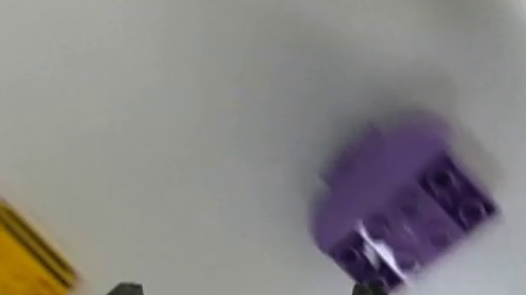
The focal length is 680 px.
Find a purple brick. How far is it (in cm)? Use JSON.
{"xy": [401, 201], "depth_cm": 24.1}
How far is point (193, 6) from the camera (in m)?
0.269
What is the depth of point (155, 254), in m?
0.316
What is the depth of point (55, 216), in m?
0.325
